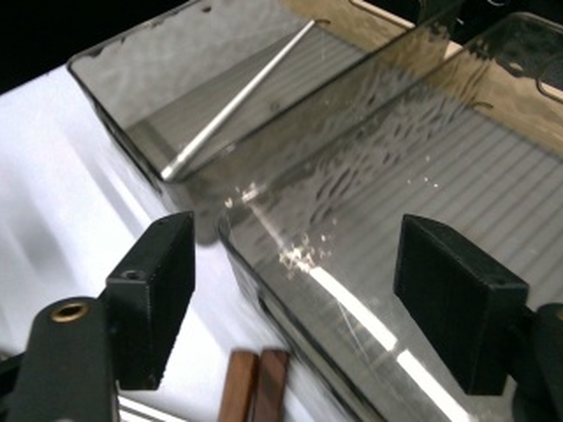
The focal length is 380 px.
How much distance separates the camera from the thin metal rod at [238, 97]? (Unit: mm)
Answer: 347 mm.
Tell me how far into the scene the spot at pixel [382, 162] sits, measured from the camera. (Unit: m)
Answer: Roughly 0.277 m.
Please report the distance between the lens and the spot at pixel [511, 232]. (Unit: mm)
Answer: Looks like 258 mm.
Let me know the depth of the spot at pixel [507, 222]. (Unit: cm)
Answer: The camera is 26.3 cm from the spot at pixel [507, 222].
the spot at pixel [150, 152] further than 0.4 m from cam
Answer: no
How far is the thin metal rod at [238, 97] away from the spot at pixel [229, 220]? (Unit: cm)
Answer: roughly 18.9 cm
